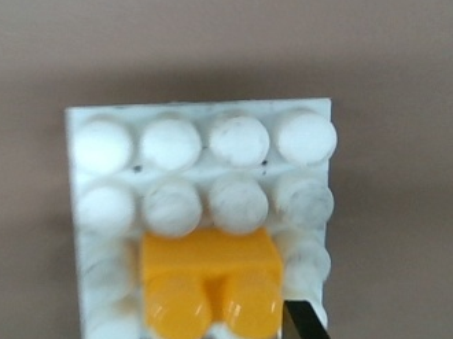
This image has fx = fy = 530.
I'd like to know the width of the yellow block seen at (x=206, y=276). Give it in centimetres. 3.5cm
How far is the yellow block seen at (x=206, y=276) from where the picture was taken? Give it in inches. 8.1in
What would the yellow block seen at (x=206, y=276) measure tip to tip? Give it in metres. 0.052m
